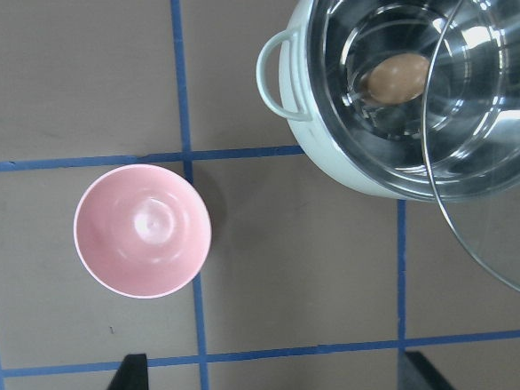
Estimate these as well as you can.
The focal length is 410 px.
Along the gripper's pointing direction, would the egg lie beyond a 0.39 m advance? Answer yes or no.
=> No
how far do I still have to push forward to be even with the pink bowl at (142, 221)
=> ~0.291 m
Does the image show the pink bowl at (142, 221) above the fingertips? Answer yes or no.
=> Yes
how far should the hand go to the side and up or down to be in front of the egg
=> Right by 0.133 m, up by 0.155 m
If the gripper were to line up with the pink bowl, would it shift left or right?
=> Left
